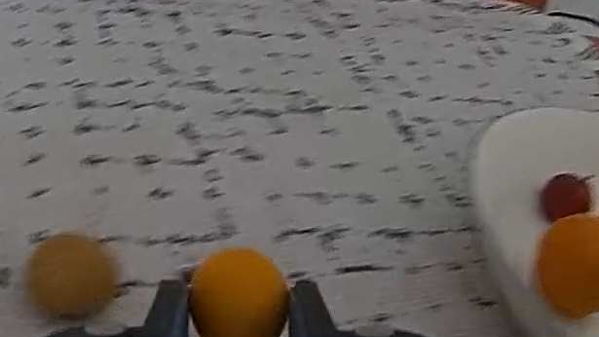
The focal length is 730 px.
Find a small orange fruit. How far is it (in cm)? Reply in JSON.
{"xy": [581, 257], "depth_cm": 24.0}
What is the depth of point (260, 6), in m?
0.447
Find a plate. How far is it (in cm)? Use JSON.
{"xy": [528, 147], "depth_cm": 30.8}
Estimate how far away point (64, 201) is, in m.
0.248
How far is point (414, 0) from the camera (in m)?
0.530
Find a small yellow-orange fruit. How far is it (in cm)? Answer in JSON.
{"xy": [73, 275], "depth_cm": 20.2}
